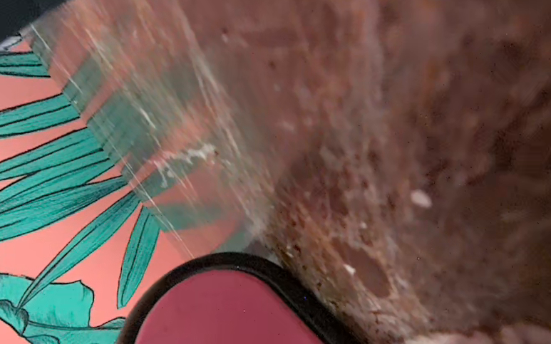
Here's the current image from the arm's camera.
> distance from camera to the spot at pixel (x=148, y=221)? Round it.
63 centimetres
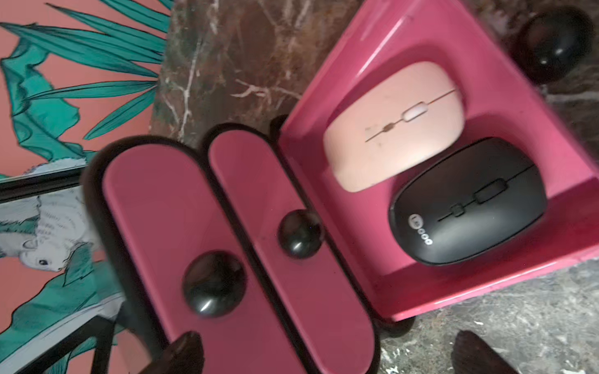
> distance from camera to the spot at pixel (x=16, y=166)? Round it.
60 centimetres
